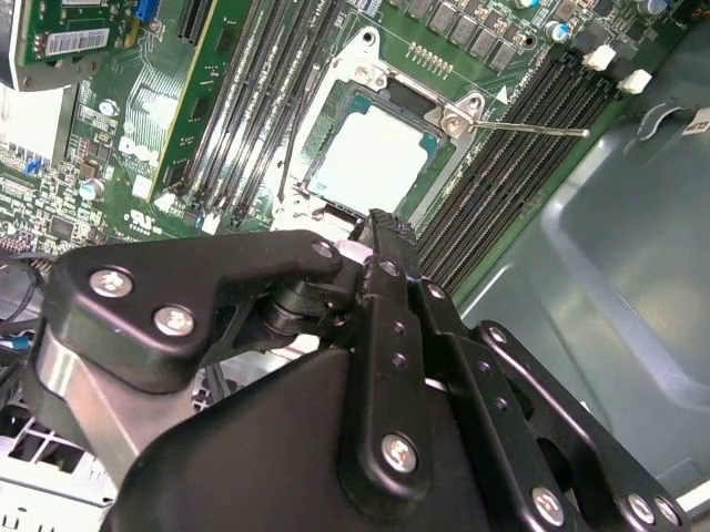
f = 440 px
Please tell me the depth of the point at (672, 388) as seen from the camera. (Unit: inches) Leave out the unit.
5.3
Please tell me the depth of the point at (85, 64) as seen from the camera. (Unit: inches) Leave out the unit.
6.5
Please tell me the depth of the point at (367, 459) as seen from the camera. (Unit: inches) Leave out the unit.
2.3
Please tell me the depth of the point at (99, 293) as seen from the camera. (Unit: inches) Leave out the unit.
2.6
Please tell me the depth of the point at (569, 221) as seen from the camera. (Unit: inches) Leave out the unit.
8.4
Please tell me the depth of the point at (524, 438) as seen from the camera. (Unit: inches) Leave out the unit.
3.1
